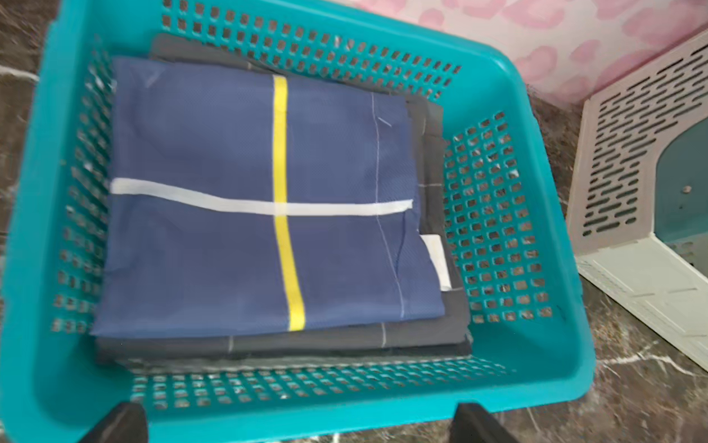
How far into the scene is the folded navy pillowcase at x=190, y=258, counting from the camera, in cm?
~19.8 cm
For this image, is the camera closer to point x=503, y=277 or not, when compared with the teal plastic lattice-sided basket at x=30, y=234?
no
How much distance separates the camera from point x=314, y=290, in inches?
~9.2 in
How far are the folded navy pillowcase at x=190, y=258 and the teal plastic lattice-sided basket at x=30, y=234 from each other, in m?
~0.073 m
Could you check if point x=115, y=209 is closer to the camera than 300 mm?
yes
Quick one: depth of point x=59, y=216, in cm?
~16.2 cm
